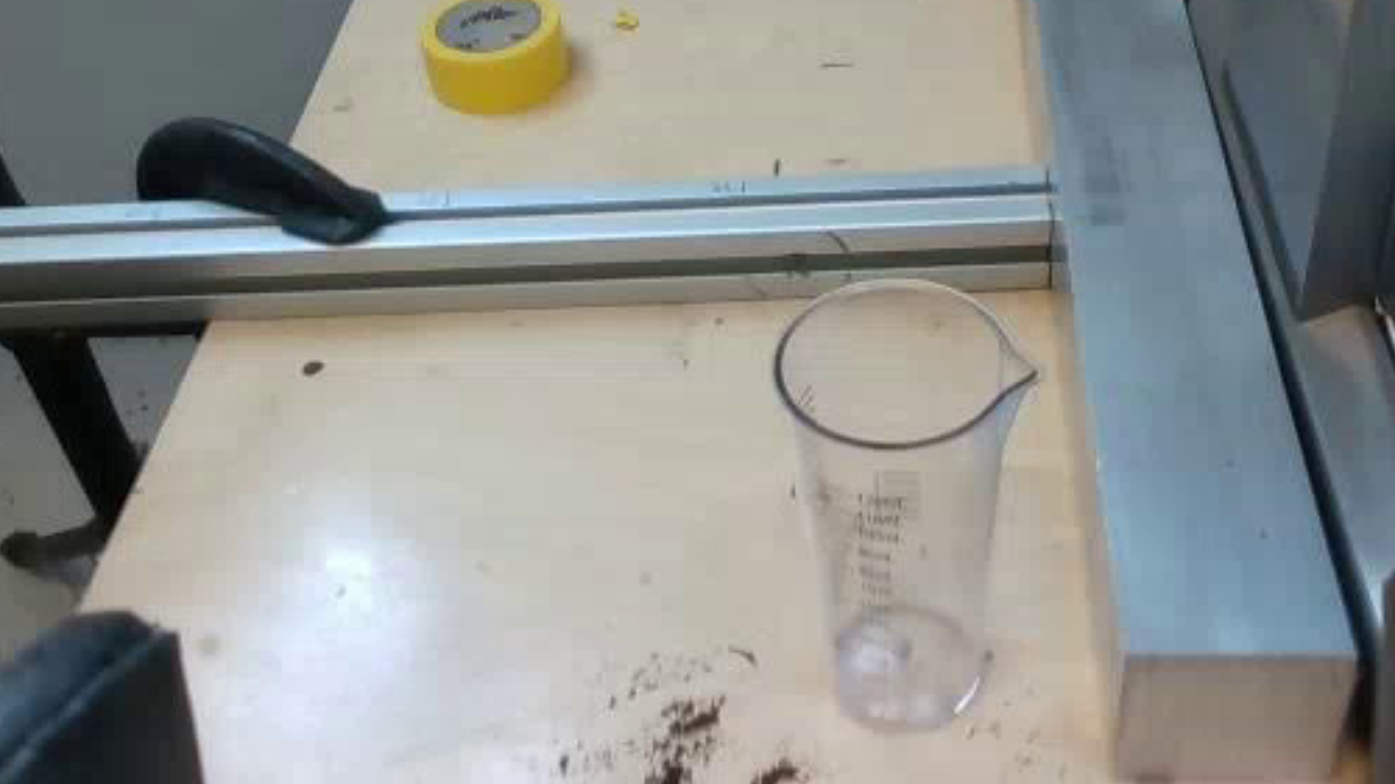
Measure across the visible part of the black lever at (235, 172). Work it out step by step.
Real size ≈ 8.9 cm
Endpoints: (140, 149), (386, 210)
Apparent size = √((386 − 140)² + (210 − 149)²) = 253 px
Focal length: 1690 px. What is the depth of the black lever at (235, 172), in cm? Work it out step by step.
Distance = focal length × real size / apparent size = 1690 × 8.9 / 253 = 59.5 cm
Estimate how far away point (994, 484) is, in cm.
37.9
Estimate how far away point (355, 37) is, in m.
0.69
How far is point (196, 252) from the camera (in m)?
0.55
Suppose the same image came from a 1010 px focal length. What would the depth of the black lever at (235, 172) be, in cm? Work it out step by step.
Distance = focal length × real size / apparent size = 1010 × 8.9 / 253 = 35.5 cm
